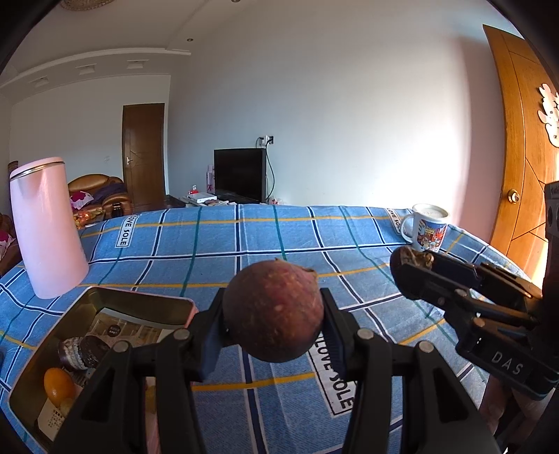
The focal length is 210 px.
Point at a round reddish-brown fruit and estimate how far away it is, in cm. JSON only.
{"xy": [274, 310], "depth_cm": 7.8}
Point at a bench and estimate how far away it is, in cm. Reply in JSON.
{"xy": [280, 237], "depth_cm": 40.0}
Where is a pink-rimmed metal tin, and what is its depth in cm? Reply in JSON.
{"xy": [146, 300], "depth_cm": 18.8}
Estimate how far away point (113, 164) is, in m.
2.962
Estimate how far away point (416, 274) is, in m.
0.111
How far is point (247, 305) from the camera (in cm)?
8.1
